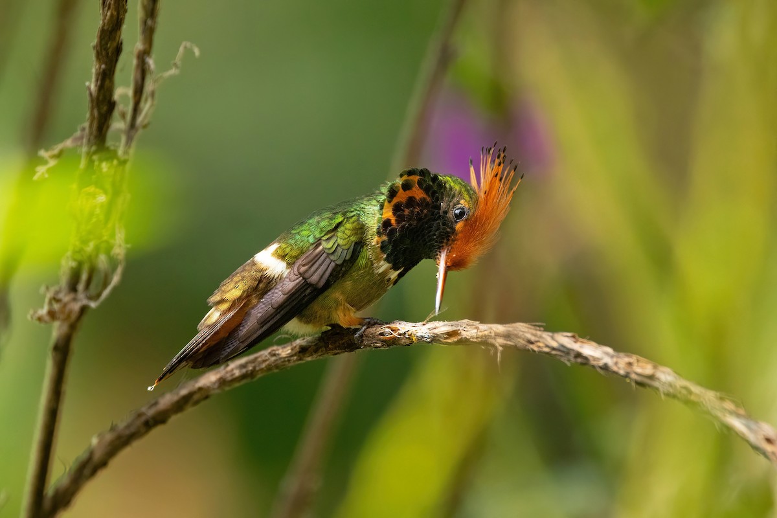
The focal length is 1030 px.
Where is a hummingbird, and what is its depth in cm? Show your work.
Location: (353, 259)
Edge pixels: (151, 386), (521, 179)
Size in the image = sqrt((521 - 151)^2 + (386 - 179)^2) = 424 px
Actual size: about 6.3 cm
Distance from the camera = focal length * actual size / size in the image = 1030 * 6.3 / 424 = 15.3 cm
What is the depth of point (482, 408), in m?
0.24
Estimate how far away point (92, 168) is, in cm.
13.7
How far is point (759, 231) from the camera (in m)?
0.22
